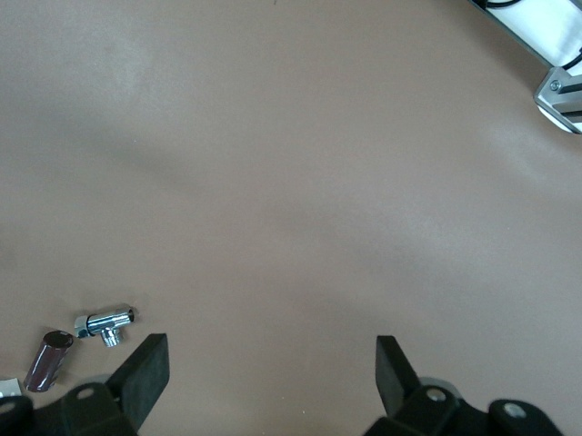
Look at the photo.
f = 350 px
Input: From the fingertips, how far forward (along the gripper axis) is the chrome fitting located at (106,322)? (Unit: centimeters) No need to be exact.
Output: 21 cm
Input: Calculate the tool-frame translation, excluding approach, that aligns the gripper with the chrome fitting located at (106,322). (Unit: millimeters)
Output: 195 mm to the left, 67 mm down
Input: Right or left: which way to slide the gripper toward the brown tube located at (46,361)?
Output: left
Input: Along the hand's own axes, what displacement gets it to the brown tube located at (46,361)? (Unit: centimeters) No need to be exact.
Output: 26 cm to the left, 11 cm down, 21 cm forward
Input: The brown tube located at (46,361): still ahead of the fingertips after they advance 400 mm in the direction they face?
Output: no
